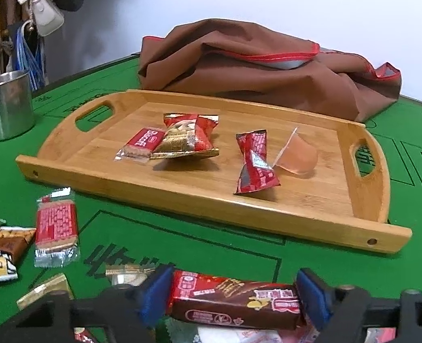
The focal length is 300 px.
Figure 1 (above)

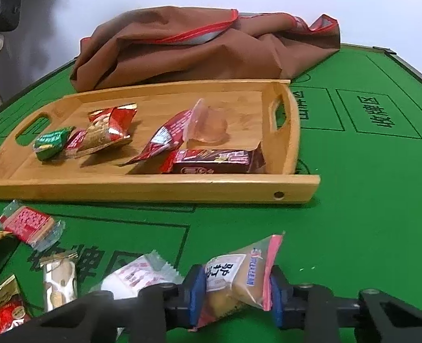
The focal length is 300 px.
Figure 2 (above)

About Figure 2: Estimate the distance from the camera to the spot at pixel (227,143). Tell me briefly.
31.4 cm from the camera.

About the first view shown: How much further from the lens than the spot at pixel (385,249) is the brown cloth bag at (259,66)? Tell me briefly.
21.7 cm farther.

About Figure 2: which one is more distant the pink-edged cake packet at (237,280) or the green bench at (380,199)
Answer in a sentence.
I think the green bench.

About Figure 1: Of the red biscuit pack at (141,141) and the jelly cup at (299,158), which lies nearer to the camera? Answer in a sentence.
It looks like the jelly cup is nearer.

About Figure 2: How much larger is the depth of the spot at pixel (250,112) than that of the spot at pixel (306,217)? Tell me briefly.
14.1 cm, approximately.

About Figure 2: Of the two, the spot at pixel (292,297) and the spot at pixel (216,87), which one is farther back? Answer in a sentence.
The more distant is the spot at pixel (216,87).

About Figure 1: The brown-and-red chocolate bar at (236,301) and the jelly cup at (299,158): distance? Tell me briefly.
roughly 19.4 cm

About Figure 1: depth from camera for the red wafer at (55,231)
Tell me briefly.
21.5 cm, roughly.

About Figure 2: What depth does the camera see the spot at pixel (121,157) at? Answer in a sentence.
The spot at pixel (121,157) sits about 31.1 cm away.

